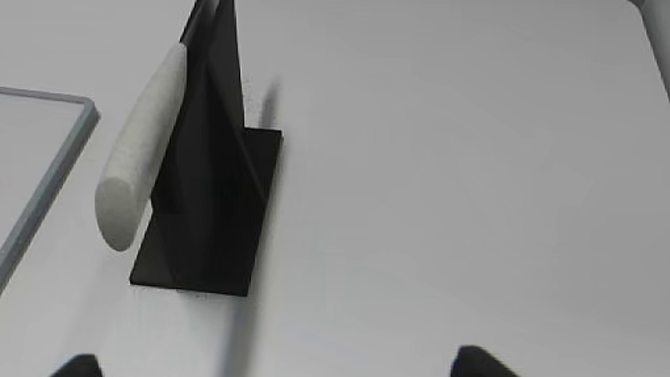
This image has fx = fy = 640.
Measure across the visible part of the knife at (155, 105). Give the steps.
Real size ≈ 2.1 cm
Endpoints: (138, 98), (177, 114)
Size in the image = sqrt((177 - 138)^2 + (114 - 98)^2) = 42 px
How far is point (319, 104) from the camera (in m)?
0.52
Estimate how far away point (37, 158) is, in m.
0.48
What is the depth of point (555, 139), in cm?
49.1
